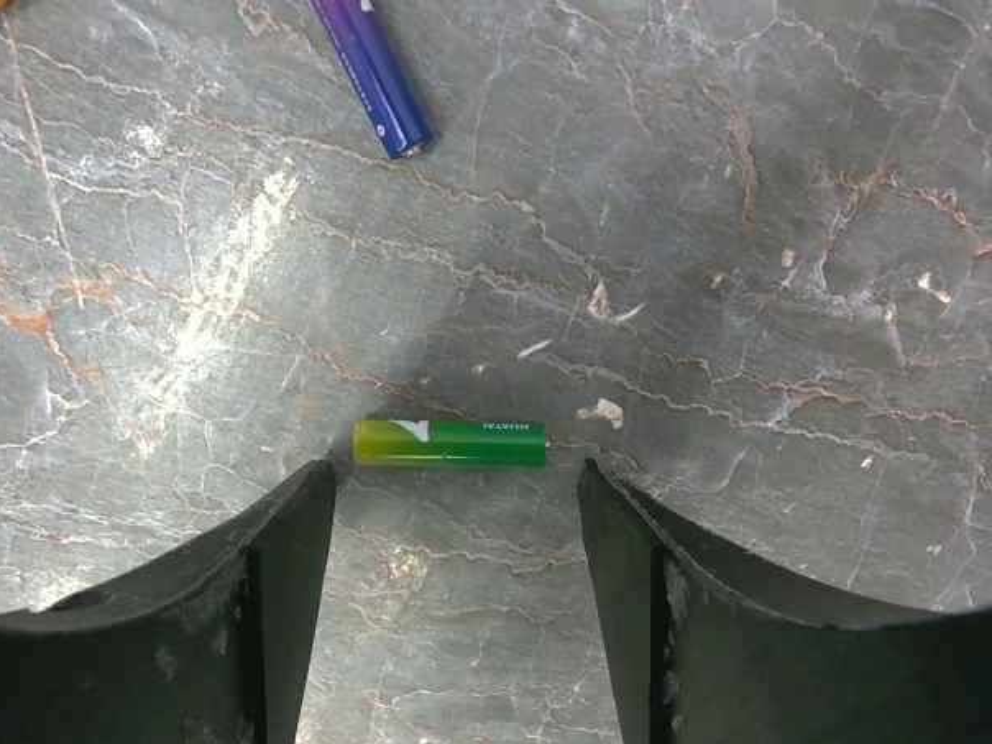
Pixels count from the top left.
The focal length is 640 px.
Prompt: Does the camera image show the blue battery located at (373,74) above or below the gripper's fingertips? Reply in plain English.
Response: The blue battery located at (373,74) appears above the gripper's fingertips in the camera image.

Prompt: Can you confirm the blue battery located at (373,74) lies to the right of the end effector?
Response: no

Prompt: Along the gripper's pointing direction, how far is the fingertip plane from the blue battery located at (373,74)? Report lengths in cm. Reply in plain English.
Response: The axial distance from the jaws to the blue battery located at (373,74) is 4.6 centimeters.

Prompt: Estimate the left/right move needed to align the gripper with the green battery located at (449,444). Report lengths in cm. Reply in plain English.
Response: The left/right displacement of the green battery located at (449,444) relative to the tool tip is 0.1 centimeters left.

